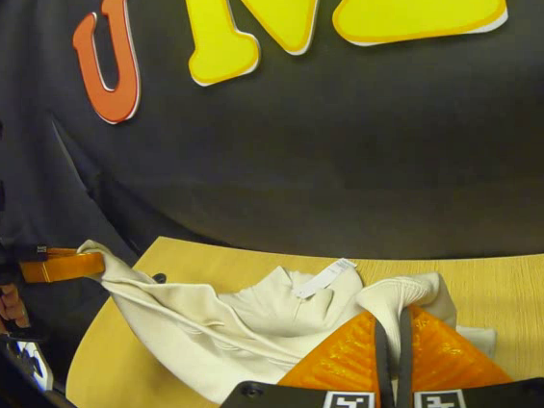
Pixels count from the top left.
additional distance the spot at (173, 212) beyond the spot at (262, 102) (centimeters) = 35.3
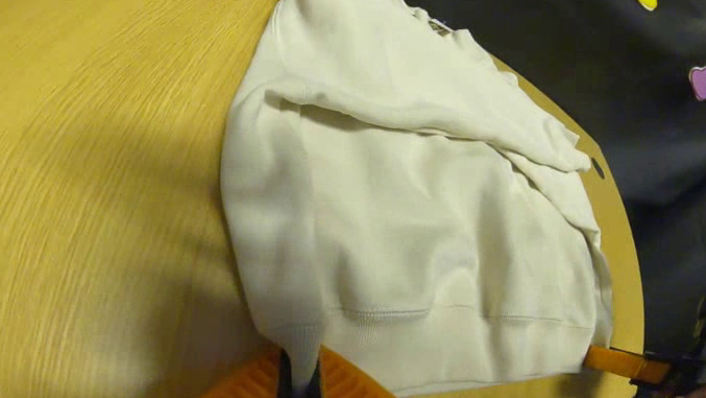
additional distance the spot at (240, 120) beyond the spot at (233, 284) (centimeters) = 2.7
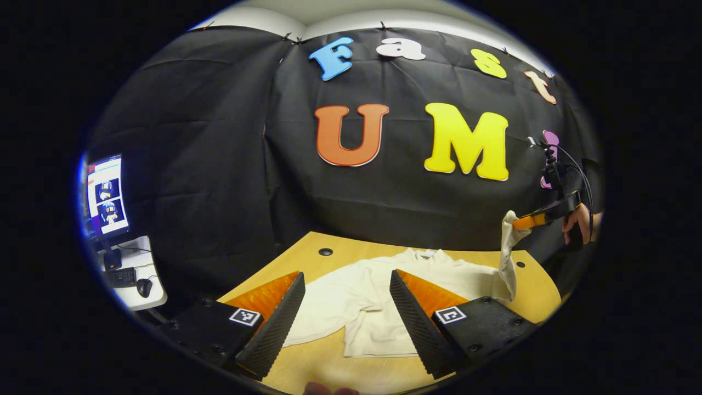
additional distance the spot at (226, 261) beyond the spot at (464, 187) (centimeters) = 14.4
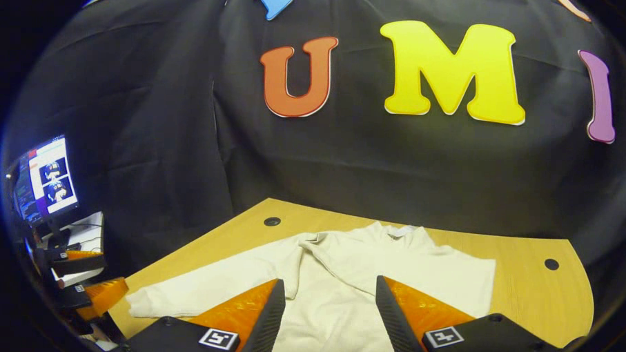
additional distance the spot at (172, 128) beyond the spot at (430, 52) (centimeters) = 39.0
